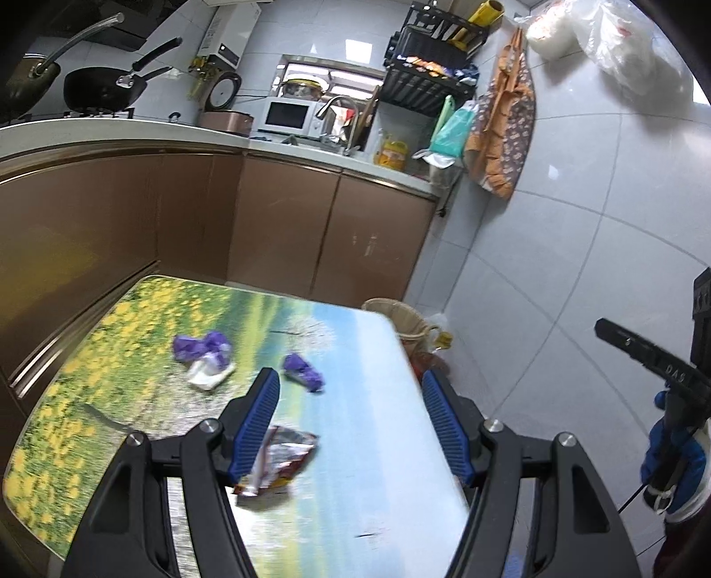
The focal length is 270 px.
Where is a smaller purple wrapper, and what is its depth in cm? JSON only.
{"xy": [305, 372], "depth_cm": 37.9}
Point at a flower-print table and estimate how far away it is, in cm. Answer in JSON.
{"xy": [378, 445], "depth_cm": 32.3}
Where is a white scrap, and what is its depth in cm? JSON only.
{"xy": [207, 377], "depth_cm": 32.5}
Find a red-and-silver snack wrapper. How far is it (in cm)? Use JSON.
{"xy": [285, 458], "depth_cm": 25.6}
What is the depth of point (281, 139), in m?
1.460
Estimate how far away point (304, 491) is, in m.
0.240
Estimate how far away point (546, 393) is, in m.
0.509
